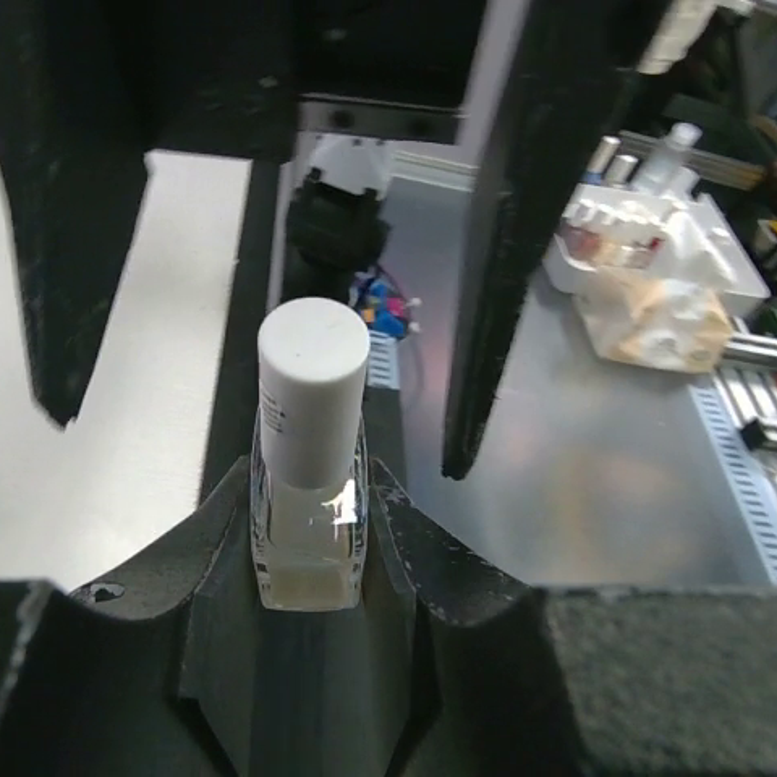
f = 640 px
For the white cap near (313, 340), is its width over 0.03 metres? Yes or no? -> No
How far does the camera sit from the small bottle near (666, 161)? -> About 82 centimetres
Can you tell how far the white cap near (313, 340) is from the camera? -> About 9 centimetres
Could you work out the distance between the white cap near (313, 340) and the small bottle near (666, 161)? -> About 91 centimetres
